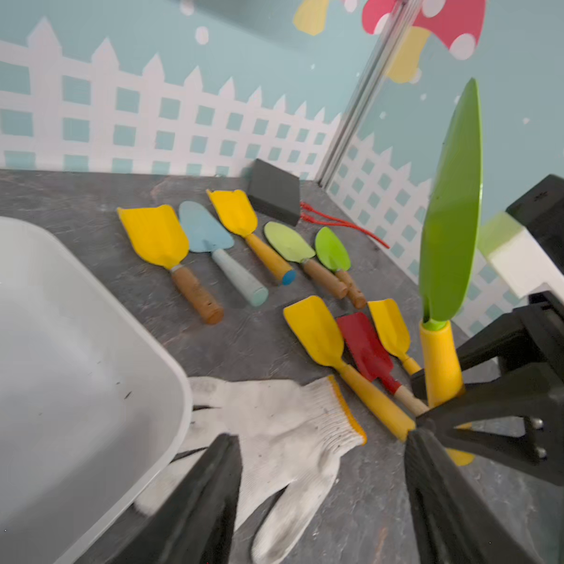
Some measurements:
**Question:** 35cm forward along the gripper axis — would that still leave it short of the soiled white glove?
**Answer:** nope

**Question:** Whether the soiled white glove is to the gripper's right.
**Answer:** nope

